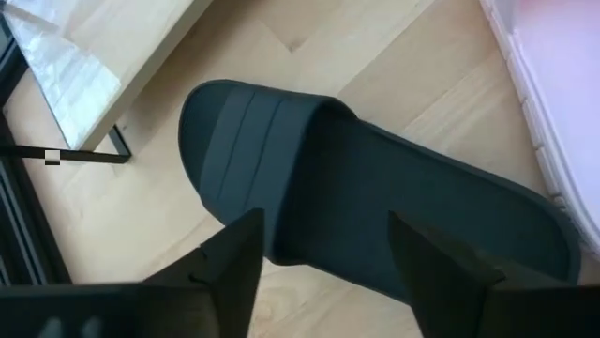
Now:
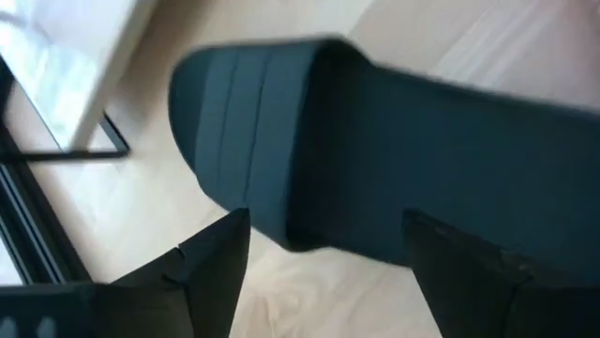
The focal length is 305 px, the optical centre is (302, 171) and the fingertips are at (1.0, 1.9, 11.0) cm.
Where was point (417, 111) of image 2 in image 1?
[389, 163]
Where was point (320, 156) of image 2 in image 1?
[307, 187]
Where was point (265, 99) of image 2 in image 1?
[271, 137]
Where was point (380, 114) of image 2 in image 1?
[359, 161]
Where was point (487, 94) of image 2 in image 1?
[443, 156]
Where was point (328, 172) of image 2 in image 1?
[312, 201]
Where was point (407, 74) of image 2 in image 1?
[385, 132]
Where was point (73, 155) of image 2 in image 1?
[76, 154]
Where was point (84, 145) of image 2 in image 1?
[92, 148]
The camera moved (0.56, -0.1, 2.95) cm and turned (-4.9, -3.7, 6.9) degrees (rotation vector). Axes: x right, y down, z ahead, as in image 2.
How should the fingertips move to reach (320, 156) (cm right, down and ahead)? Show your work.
Same point in image 1: (307, 187)
Lens distortion: small
Corrected for the turn = (307, 187) rotated by (4.9, 3.7, -6.9) degrees = (327, 159)
Disparity in x = 327 - 320 = 7 px, too small to triangulate
Estimated depth ≈ 15.0 cm
Right of the camera = (x - centre x) * depth / focal length = (320 - 302) * 15.0 / 305 = 0.9 cm
Down from the camera = (y - centre y) * depth / focal length = (156 - 171) * 15.0 / 305 = -0.7 cm
From the fingertips = (right, down, depth) - fingertips = (0.9, -0.7, 15.0) - (1.0, 1.9, 11.0) = (-0.1, -2.6, 4.0) cm
If I closed now, would that point be between the fingertips? no
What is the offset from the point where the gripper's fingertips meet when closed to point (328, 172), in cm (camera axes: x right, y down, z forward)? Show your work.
Same point in image 1: (312, 201)
Lens distortion: small
Corrected for the turn = (312, 201) rotated by (4.9, 3.7, -6.9) degrees = (334, 172)
Disparity in x = 334 - 328 = 6 px, too small to triangulate
Estimated depth ≈ 15.1 cm
Right of the camera = (x - centre x) * depth / focal length = (328 - 302) * 15.1 / 305 = 1.3 cm
Down from the camera = (y - centre y) * depth / focal length = (172 - 171) * 15.1 / 305 = 0.0 cm
From the fingertips = (right, down, depth) - fingertips = (1.3, 0.0, 15.1) - (1.0, 1.9, 11.0) = (0.3, -1.9, 4.1) cm
If I closed now, would that point be between the fingertips? no
